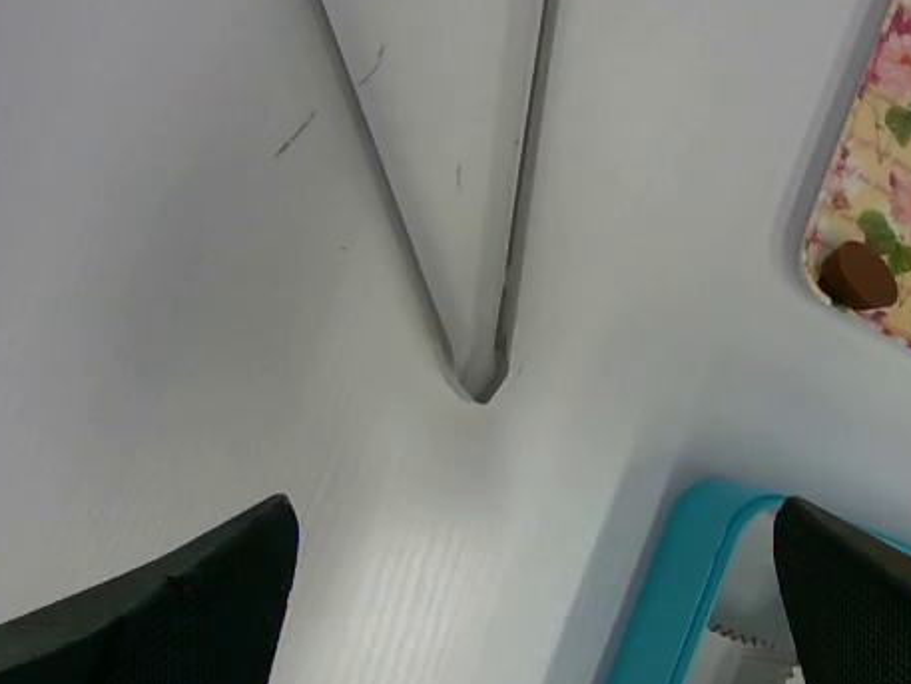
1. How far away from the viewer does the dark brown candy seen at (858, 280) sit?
The dark brown candy seen at (858, 280) sits about 13.4 in away.
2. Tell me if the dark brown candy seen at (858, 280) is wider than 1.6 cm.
Yep.
